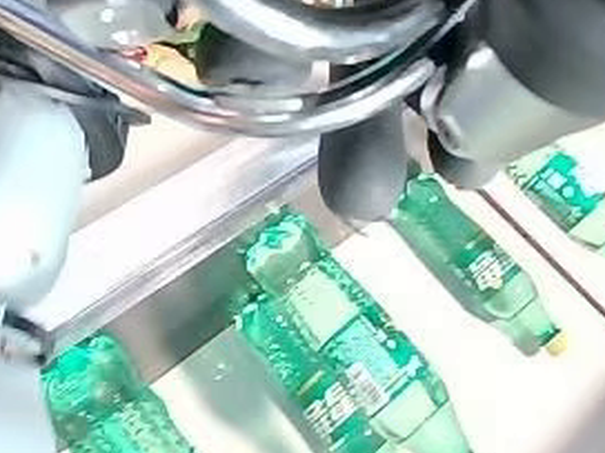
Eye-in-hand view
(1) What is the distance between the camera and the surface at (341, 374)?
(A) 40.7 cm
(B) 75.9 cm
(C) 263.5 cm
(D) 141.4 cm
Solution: A
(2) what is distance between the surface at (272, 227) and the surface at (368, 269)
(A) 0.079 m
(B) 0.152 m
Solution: B
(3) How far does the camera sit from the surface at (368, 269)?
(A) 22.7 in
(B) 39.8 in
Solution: A
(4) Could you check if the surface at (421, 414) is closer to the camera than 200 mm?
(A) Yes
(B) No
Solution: B
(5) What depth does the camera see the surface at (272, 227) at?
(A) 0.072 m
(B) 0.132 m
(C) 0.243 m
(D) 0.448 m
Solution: D
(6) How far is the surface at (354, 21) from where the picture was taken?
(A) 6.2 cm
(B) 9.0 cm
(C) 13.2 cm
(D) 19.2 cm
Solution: B
